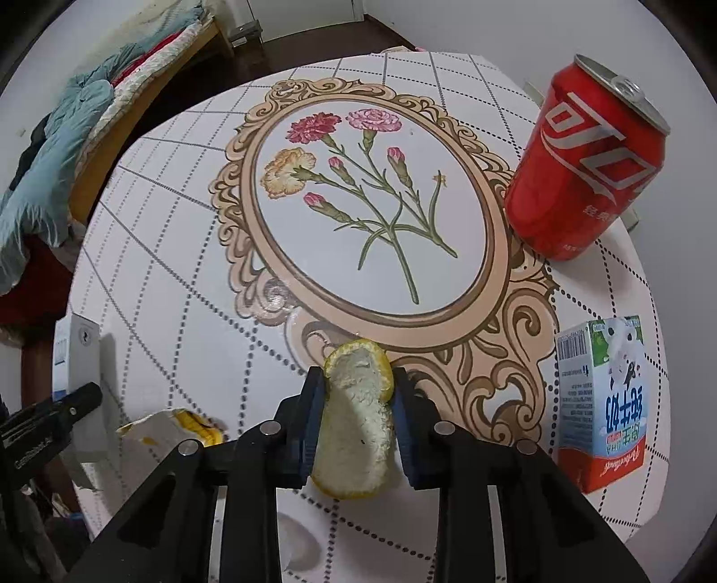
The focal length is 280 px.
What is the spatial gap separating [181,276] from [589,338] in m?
0.25

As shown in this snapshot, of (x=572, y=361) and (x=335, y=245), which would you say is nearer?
(x=572, y=361)

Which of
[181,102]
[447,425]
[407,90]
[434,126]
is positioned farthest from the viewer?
[181,102]

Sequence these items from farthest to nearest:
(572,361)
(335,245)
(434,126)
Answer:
1. (434,126)
2. (335,245)
3. (572,361)

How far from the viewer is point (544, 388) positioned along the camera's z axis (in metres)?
0.12

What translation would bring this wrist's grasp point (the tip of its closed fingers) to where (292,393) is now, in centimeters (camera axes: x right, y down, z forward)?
(-3.4, 1.0, 0.7)

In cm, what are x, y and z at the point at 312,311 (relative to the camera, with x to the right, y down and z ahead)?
(-2.4, 0.3, 14.9)

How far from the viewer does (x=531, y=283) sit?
13.9 centimetres

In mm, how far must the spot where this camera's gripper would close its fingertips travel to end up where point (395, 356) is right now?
22

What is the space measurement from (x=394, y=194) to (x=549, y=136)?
0.341 ft

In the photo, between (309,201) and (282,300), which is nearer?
(282,300)

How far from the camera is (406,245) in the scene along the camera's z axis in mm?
155

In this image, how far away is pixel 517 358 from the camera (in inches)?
5.02

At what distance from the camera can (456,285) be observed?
144 millimetres

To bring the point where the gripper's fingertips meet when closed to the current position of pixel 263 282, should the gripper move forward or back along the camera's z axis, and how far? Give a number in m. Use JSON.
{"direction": "forward", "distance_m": 0.029}

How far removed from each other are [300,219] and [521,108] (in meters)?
0.25

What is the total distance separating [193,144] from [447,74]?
0.29 metres

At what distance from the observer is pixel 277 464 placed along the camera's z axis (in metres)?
0.06

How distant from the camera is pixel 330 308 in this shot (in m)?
0.15

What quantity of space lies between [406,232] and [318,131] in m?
0.13

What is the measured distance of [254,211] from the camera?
0.581ft

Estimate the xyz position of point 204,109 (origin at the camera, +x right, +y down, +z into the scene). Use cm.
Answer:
(-19.8, -25.5, 25.3)

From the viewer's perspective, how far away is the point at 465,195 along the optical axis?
162 mm

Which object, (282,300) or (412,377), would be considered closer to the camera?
(412,377)

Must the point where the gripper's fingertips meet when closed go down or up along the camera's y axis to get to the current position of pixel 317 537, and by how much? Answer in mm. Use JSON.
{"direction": "down", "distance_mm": 89}

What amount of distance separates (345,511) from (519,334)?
131 mm

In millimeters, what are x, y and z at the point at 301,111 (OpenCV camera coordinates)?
(-52, -182, 212)
